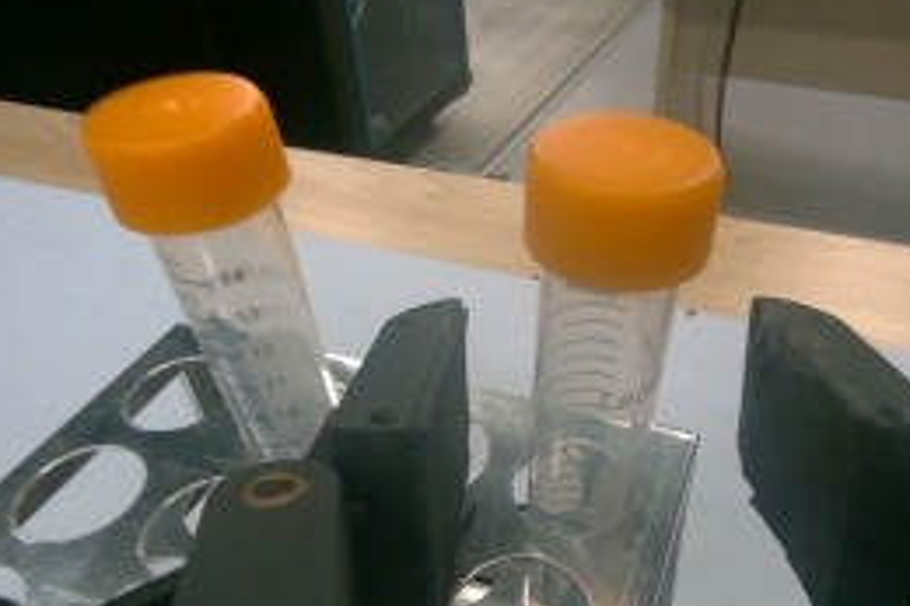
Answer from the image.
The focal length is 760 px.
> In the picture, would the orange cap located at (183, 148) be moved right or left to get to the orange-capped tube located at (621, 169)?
Right.
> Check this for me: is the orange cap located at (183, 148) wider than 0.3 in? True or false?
True.
